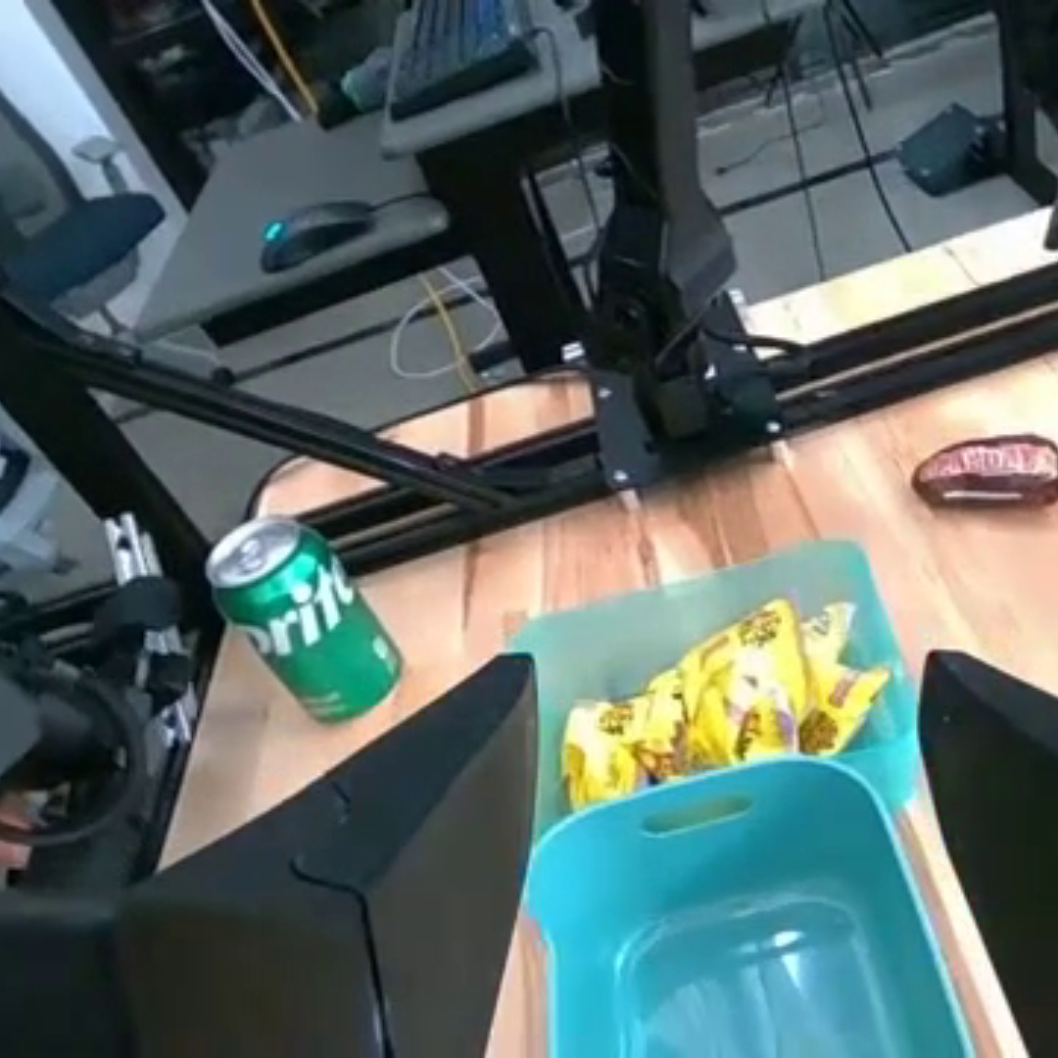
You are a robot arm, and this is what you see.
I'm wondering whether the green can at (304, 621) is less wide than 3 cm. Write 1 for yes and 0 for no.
0
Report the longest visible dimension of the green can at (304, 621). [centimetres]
13.1
